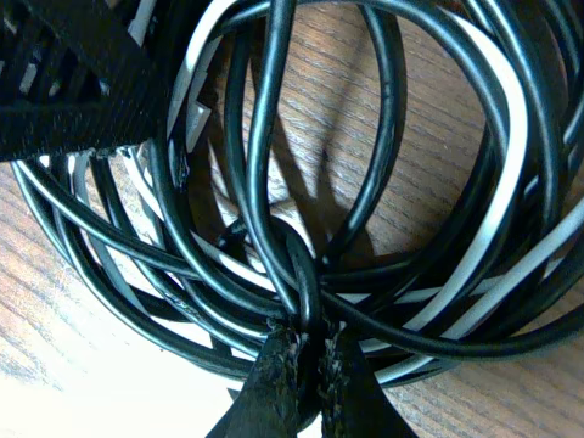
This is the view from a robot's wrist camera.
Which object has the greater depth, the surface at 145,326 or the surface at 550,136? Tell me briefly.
The surface at 145,326.
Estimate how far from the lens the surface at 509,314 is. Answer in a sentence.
The surface at 509,314 sits about 85 millimetres away.
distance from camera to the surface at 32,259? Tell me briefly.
Around 130 millimetres.
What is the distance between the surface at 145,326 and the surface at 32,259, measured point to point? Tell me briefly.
Close to 55 millimetres.
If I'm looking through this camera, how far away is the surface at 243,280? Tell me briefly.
Maybe 102 millimetres.
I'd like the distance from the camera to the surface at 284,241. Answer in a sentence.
The camera is 88 millimetres from the surface at 284,241.
